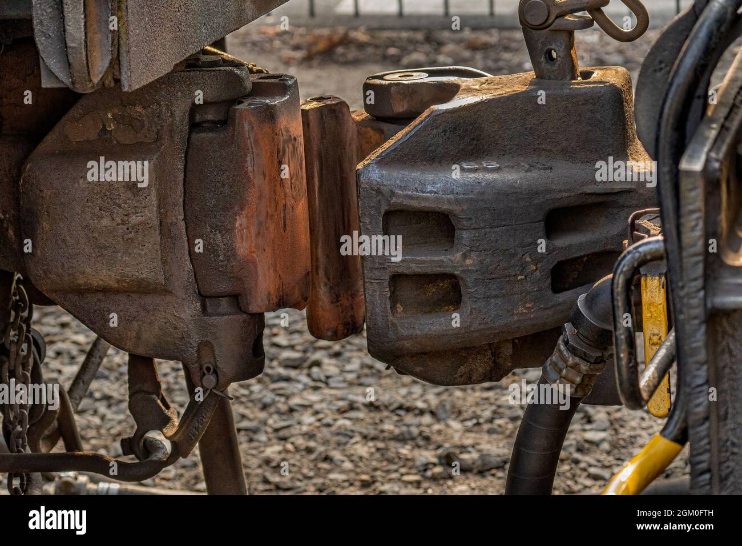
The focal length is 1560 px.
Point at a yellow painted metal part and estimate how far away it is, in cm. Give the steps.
Location: (655, 336)
Edge pixels: (652, 276), (660, 416)
Span in pixels = √((660 − 652)² + (416 − 276)²) = 140 px
True span ≈ 14.9 cm
Distance from the camera = focal length × true span / span in pixels = 1560 × 14.9 / 140 = 166.0 cm
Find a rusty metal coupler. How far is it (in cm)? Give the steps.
Location: (496, 204)
Edge pixels: (416, 376), (588, 1)
Span in pixels = √((588 − 416)² + (376 − 1)²) = 413 px
True span ≈ 48.6 cm
Distance from the camera = focal length × true span / span in pixels = 1560 × 48.6 / 413 = 183.6 cm
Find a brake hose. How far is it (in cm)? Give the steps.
Location: (579, 381)
Edge pixels: (519, 494), (611, 276)
Span in pixels = √((611 − 519)² + (494 − 276)²) = 237 px
True span ≈ 27.5 cm
Distance from the camera = focal length × true span / span in pixels = 1560 × 27.5 / 237 = 181.0 cm
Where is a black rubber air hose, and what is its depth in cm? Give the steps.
Location: (539, 447)
Edge pixels: (520, 493), (569, 397)
Span in pixels = √((569 − 520)² + (493 − 397)²) = 108 px
True span ≈ 13.1 cm
Distance from the camera = focal length × true span / span in pixels = 1560 × 13.1 / 108 = 189.2 cm
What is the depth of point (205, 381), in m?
1.959
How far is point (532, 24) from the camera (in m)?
1.886
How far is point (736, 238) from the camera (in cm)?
144.5
